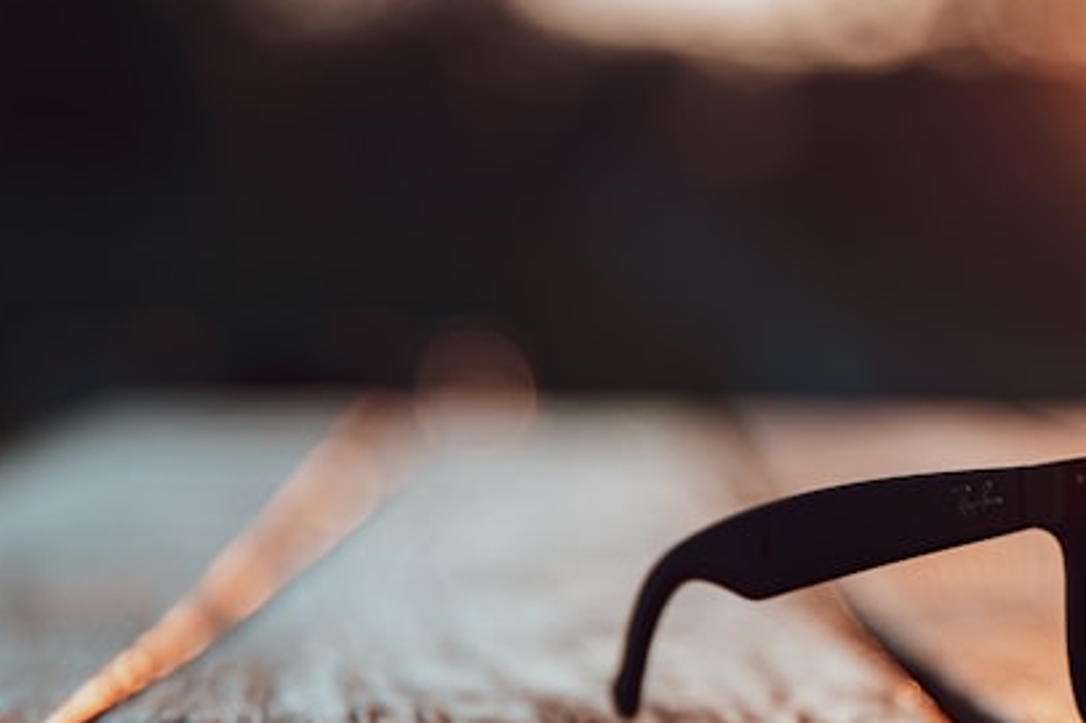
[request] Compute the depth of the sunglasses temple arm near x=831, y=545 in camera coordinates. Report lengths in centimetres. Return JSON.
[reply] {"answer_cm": 42.7}
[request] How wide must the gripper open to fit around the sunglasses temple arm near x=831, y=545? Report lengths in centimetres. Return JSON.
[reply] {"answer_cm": 1.3}
